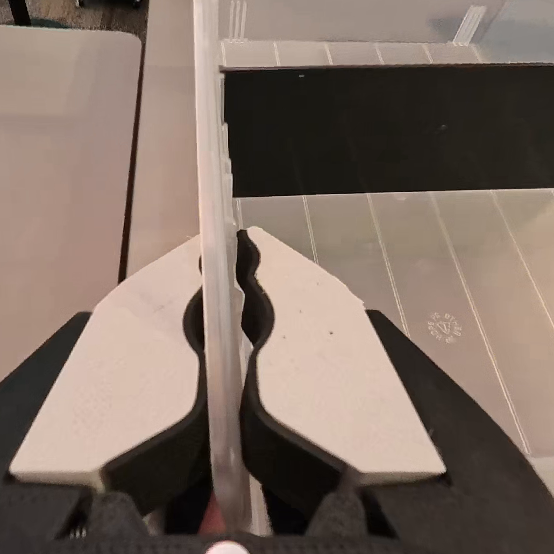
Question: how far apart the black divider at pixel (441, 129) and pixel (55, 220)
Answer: 25.3cm

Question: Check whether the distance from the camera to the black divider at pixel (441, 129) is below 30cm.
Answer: Yes

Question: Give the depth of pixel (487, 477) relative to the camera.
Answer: 6.7cm

